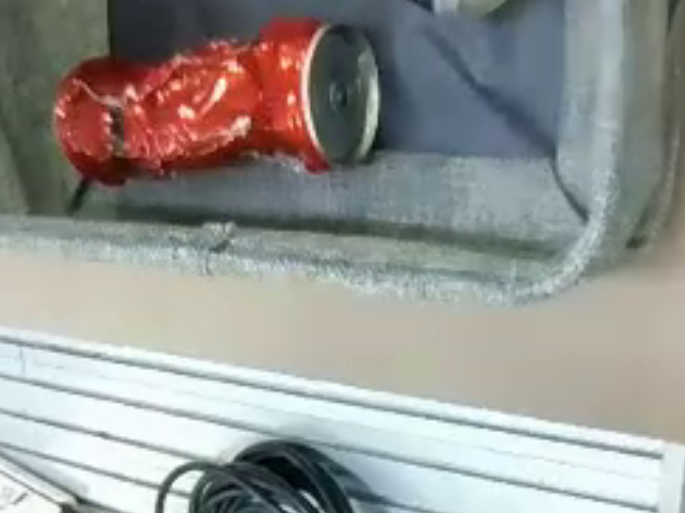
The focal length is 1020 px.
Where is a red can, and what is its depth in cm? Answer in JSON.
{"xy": [288, 94], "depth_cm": 33.8}
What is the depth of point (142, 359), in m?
0.69
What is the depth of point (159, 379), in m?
0.68
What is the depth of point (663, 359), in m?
0.35
